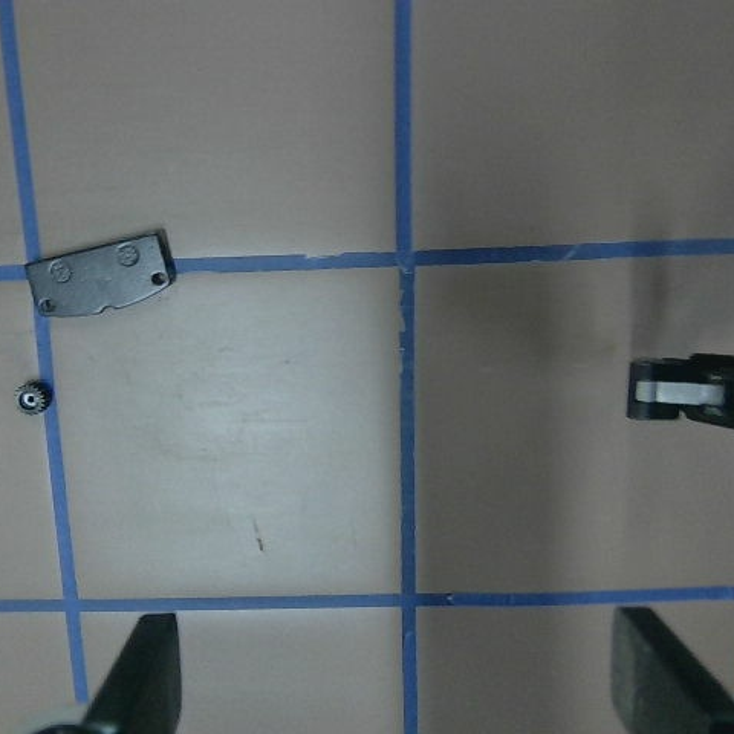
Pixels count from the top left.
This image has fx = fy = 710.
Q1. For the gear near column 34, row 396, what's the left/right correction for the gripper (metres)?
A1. 0.214 m to the left

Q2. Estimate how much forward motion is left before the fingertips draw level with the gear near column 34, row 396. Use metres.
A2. 0.310 m

